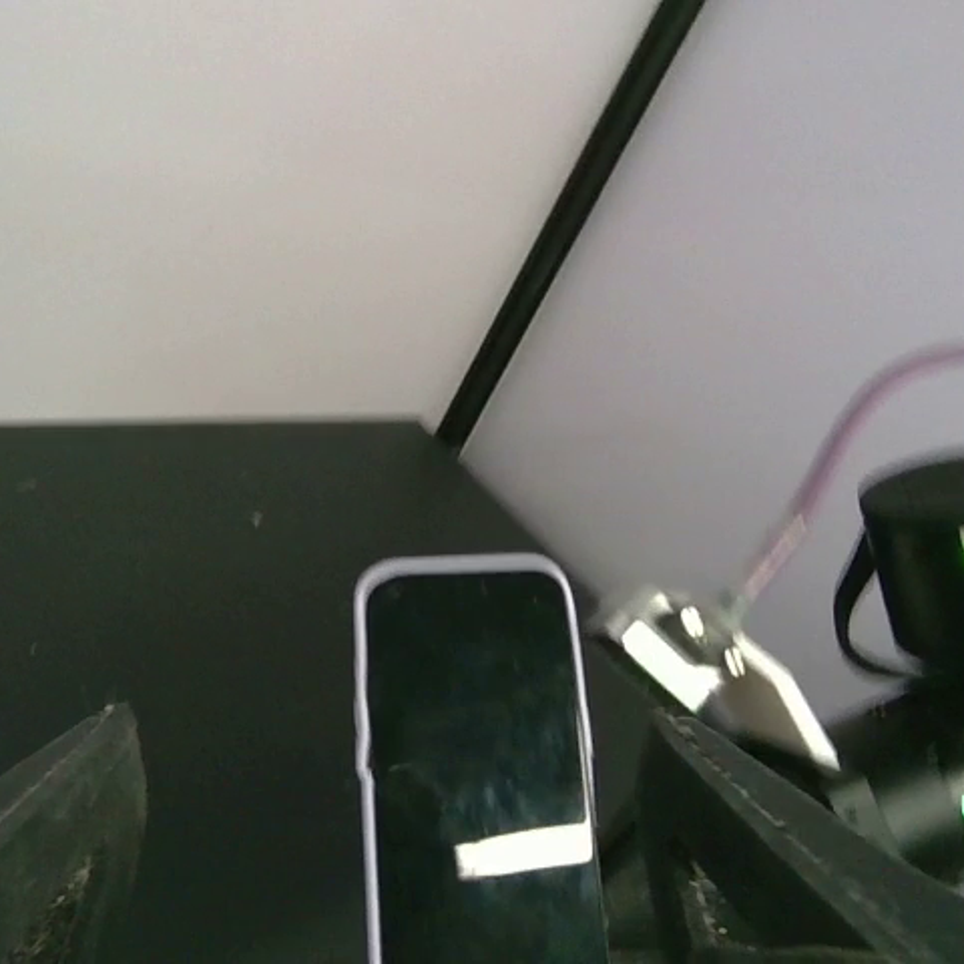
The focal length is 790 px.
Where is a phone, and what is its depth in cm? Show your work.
Position in the image: (474, 748)
Edge pixels: (358, 769), (590, 755)
Apparent span = √((590 - 358)² + (769 - 755)²) = 232 px
True span ≈ 7.3 cm
Depth = focal length × true span / apparent span = 790 × 7.3 / 232 = 24.9 cm
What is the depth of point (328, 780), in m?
0.472
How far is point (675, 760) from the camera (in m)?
0.082
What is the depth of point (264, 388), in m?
0.771
